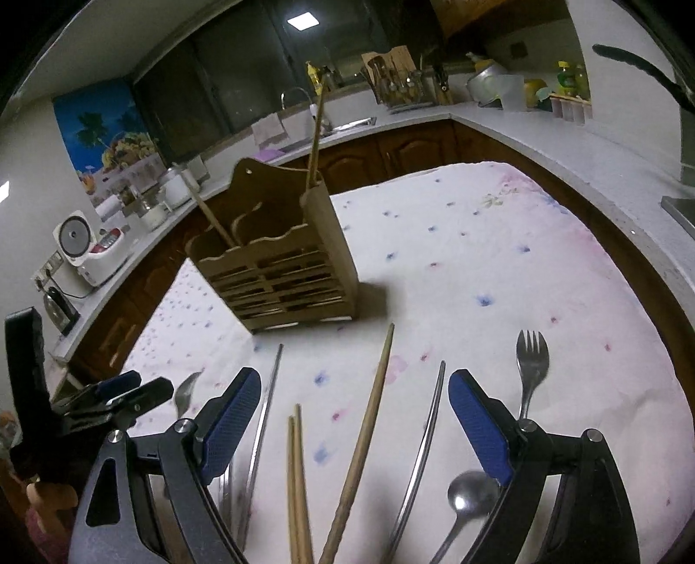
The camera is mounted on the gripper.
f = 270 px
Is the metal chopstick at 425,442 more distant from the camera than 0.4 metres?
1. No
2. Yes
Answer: 1
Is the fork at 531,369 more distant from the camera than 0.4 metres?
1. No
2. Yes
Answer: 1
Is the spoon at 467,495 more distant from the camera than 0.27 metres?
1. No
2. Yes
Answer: 1
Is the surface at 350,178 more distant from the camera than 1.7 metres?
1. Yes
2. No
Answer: 2
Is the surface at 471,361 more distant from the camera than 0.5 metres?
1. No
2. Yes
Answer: 1
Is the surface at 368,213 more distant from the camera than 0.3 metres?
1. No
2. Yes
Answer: 2
